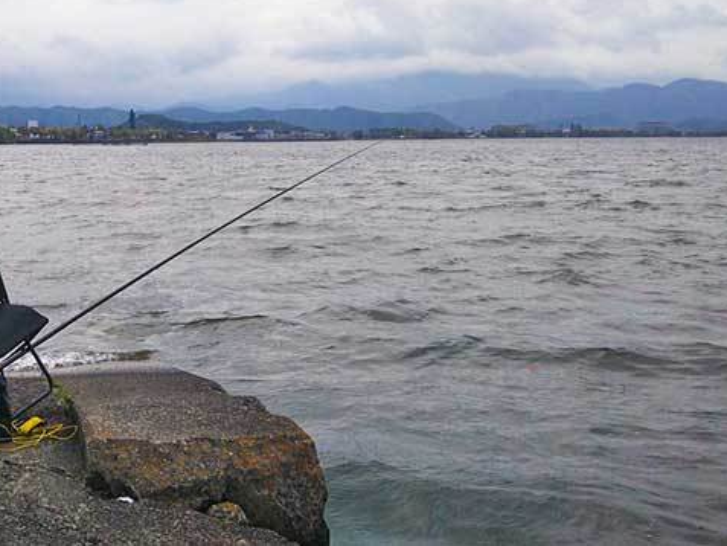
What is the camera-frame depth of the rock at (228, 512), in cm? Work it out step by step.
Opposite edges: (208, 508), (249, 522)
Physical size across the view ≈ 21.8 cm
Size in the image = √((249 − 208)² + (522 − 508)²) = 43 px
Focal length ≈ 860 px
Distance = focal length × physical size / size in the image = 860 × 21.8 / 43 = 436.0 cm
